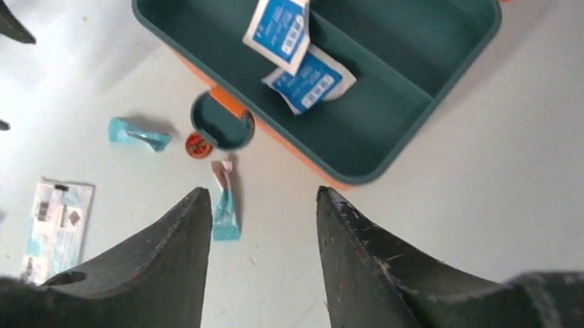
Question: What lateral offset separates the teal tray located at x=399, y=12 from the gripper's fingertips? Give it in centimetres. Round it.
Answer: 10 centimetres to the right, approximately.

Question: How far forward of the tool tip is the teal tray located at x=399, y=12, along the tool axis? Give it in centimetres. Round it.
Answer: Something like 18 centimetres.

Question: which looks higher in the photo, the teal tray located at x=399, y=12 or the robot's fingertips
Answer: The teal tray located at x=399, y=12 is higher in the photo.

